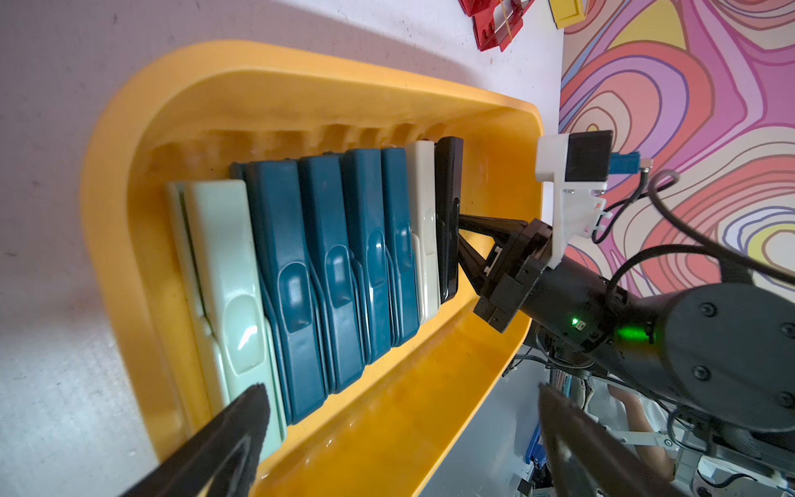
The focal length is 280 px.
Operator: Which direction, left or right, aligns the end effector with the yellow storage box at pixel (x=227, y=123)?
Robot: left
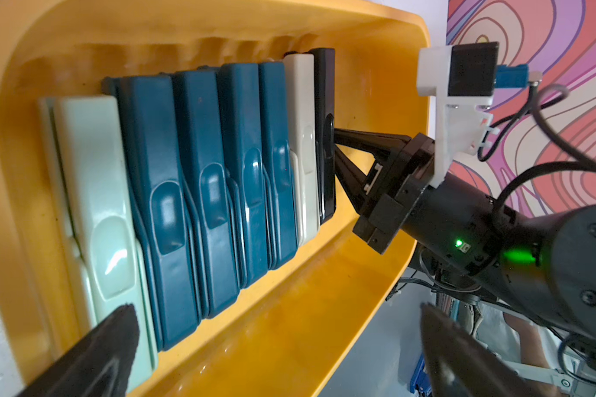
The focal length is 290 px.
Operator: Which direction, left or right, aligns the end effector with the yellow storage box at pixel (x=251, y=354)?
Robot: left
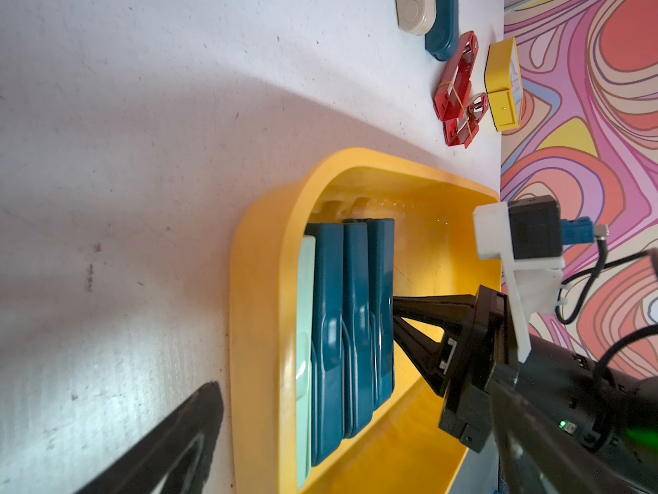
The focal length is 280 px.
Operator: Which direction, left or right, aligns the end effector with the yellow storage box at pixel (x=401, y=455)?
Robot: right
